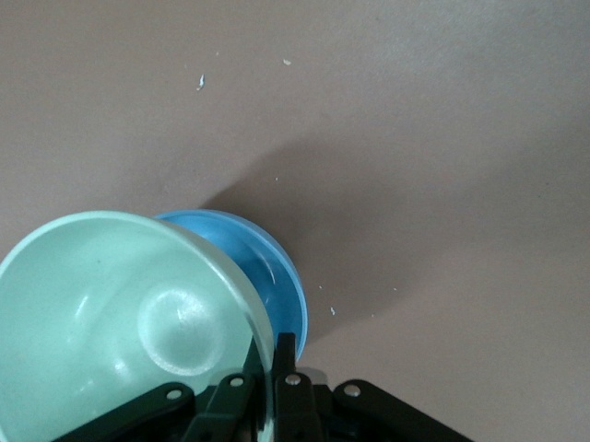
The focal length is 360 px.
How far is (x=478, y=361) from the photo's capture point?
24.8 cm

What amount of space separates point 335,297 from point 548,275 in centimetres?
13.9

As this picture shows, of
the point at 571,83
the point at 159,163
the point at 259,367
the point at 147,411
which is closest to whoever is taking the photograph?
the point at 147,411

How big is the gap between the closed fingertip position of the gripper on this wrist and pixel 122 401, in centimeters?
8.8

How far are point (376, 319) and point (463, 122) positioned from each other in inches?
5.59

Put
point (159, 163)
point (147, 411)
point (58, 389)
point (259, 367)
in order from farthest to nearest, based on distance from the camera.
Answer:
point (159, 163) > point (58, 389) > point (259, 367) > point (147, 411)

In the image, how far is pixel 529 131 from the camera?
209 millimetres

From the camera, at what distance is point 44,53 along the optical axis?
24.1cm

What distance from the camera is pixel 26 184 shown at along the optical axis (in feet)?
0.882

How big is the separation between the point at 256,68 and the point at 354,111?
67mm

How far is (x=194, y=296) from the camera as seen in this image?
191 mm

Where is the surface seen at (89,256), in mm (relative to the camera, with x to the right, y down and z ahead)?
(-98, 16, 167)

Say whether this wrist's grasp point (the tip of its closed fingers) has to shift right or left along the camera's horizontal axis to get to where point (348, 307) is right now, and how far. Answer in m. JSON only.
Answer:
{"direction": "right", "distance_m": 0.047}

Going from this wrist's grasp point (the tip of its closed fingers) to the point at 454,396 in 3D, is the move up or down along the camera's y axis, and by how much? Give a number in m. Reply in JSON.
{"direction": "down", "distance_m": 0.067}

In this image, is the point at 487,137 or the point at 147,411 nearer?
the point at 147,411

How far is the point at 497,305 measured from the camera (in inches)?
9.34

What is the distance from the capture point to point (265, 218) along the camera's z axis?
247 millimetres

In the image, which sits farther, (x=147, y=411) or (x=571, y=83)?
(x=571, y=83)

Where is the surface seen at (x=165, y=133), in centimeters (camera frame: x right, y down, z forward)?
(-9.0, -6.0, 24.3)

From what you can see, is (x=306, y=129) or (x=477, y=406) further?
(x=477, y=406)

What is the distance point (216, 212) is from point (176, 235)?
0.083 metres

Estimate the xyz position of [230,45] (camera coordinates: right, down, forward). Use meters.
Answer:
(-0.042, -0.111, 0.222)

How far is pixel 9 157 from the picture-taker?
26.5 centimetres

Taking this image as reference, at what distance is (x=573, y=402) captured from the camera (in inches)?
9.58

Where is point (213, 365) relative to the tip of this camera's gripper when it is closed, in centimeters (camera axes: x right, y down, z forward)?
(-3.5, 1.8, 3.0)

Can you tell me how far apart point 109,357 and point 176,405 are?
106mm

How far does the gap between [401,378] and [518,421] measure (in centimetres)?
8.7
